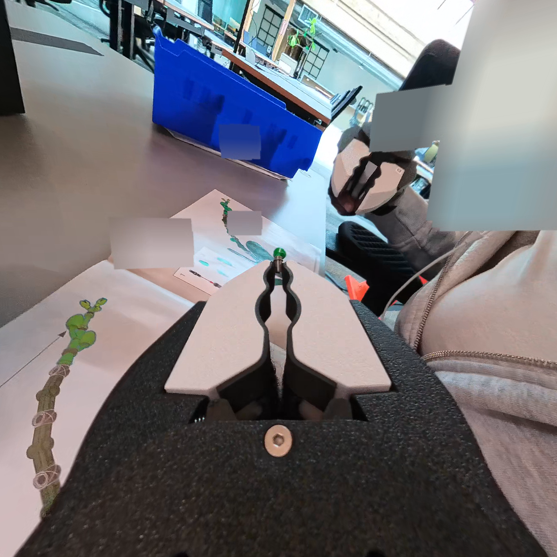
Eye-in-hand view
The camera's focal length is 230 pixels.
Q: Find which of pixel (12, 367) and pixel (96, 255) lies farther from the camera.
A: Pixel (96, 255) is deeper.
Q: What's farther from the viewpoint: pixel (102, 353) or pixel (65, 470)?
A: It would be pixel (102, 353).
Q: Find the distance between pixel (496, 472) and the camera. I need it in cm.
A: About 13.1cm.
